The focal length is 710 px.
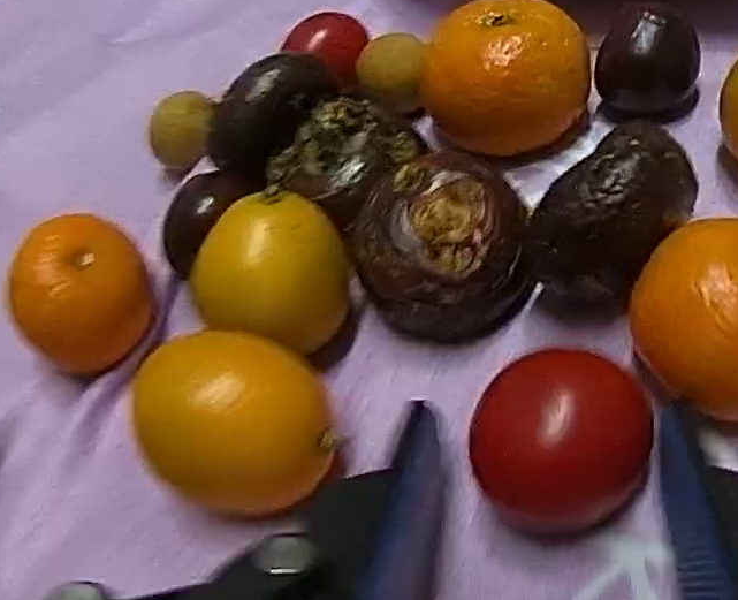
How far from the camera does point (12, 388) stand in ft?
0.614

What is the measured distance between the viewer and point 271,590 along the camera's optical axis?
78mm

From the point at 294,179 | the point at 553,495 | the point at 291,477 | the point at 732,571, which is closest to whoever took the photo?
the point at 732,571

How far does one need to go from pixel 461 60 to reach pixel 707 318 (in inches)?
3.67

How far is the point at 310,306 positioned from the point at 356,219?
0.072 feet

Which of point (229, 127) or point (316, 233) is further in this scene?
point (229, 127)

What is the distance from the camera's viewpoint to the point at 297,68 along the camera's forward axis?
0.598 ft

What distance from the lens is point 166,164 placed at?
0.221 m

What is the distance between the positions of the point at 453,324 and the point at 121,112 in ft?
0.598

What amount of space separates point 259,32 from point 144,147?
68 millimetres

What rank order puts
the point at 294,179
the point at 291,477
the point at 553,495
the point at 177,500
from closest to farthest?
the point at 553,495, the point at 291,477, the point at 177,500, the point at 294,179

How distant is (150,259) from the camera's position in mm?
200

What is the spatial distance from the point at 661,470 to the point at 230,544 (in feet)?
0.278

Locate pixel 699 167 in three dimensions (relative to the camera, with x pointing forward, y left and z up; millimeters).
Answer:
(157, -80, 32)

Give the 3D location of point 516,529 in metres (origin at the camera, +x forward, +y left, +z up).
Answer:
(0.120, -0.025, -0.041)

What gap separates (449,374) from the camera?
14.7cm

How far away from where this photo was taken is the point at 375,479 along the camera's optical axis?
0.337 ft

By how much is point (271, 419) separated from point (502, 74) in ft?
0.317

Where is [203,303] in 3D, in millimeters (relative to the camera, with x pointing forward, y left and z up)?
(151, 36, -1)

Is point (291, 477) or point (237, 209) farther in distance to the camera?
point (237, 209)

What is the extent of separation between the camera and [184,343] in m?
0.133

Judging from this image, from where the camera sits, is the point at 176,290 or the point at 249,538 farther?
the point at 176,290

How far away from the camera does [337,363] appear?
159mm
